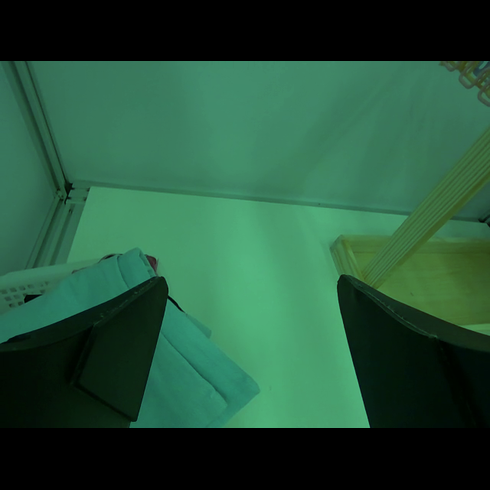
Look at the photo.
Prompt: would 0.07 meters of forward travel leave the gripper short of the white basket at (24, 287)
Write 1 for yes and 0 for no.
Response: 1

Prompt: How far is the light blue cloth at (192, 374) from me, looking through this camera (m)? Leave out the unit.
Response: 0.30

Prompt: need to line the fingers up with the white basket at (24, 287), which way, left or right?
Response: left

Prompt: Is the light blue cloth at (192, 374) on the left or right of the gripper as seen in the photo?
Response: left

